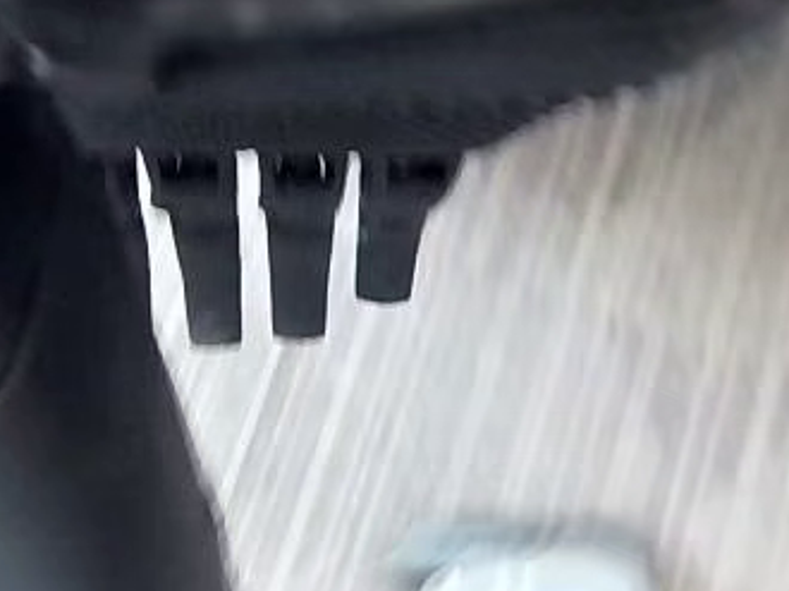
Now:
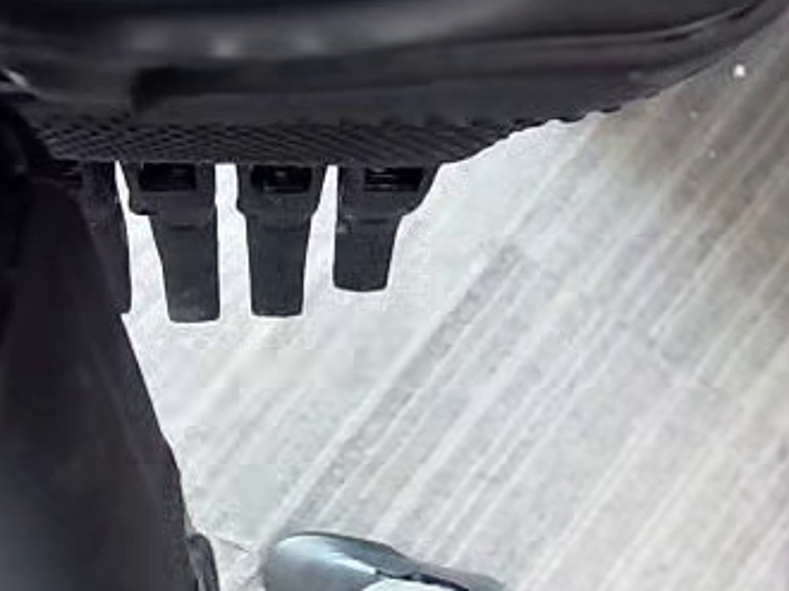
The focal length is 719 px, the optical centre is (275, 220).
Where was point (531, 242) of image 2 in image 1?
hidden
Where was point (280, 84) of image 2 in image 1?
on the gripper
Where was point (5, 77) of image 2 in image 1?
on the gripper
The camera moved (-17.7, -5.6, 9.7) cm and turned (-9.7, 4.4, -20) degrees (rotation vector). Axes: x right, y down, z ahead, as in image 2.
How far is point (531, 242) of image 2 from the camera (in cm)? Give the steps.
In image 1: hidden, so can't triangulate
Estimated depth ≈ 58.4 cm
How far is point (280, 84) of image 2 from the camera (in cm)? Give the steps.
In image 1: it moves with the camera, so can't triangulate
Estimated depth ≈ 6.8 cm
